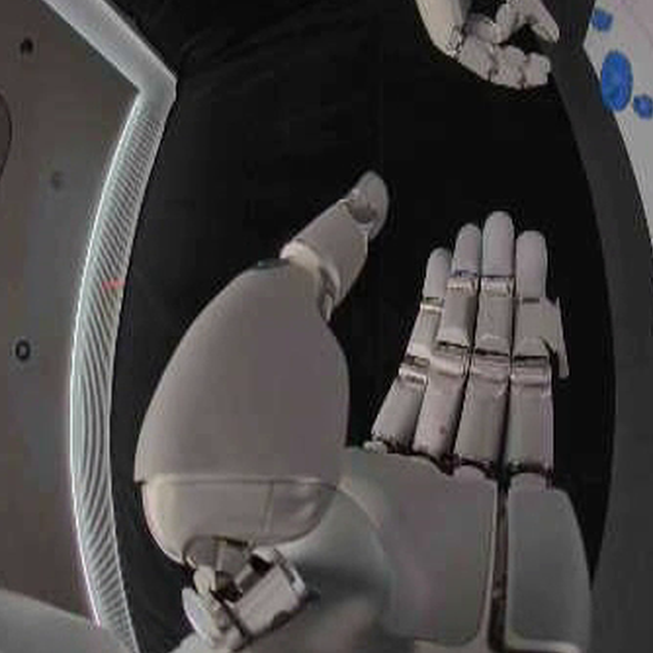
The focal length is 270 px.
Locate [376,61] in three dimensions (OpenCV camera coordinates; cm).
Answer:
(14.0, -65.9, 65.2)

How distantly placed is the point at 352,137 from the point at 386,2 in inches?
22.52

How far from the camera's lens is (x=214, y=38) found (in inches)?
35.57

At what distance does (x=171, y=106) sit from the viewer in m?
1.032

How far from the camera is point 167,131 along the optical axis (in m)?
1.002

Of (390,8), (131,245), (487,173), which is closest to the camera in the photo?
(487,173)

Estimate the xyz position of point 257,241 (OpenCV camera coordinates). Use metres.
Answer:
(-0.190, -0.182, 0.697)

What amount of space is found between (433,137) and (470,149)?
9.7 centimetres

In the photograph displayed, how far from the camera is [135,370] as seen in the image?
0.803 m

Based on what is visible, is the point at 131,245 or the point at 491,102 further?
the point at 131,245

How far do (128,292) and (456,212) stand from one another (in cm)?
112.9

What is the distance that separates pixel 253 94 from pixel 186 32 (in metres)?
0.555

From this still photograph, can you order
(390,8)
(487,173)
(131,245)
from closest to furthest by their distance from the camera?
1. (487,173)
2. (390,8)
3. (131,245)

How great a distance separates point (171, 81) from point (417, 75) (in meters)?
1.222

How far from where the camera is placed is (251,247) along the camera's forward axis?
701 mm

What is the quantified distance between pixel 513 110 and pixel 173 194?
113.9 centimetres

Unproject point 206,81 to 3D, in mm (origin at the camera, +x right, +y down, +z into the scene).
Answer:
(-593, -894, 968)

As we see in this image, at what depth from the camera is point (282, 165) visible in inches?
28.06

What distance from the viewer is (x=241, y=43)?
0.932 metres

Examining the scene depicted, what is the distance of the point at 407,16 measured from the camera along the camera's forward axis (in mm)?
632

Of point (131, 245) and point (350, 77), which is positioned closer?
point (350, 77)

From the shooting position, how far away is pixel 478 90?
512 millimetres

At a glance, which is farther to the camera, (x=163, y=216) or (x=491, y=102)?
(x=163, y=216)
